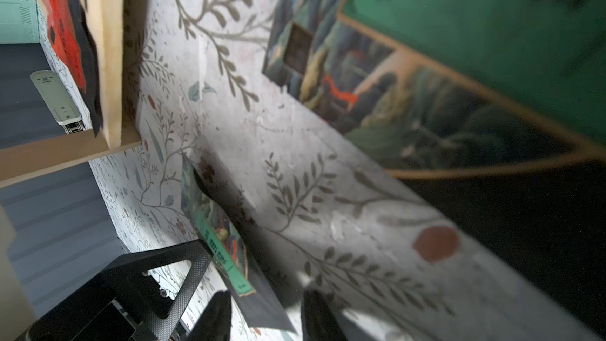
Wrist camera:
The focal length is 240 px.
Which way must you shift to be aligned with the green label at column 224, row 261: left or right?
[a] right
[b] left
Answer: b
How deep is the green label at column 224, row 261 relative to the fingertips, in the gripper's pointing direction?
[a] 2.4 inches
[b] 0.6 inches
[c] 5.0 inches
[d] 1.2 inches
Answer: d
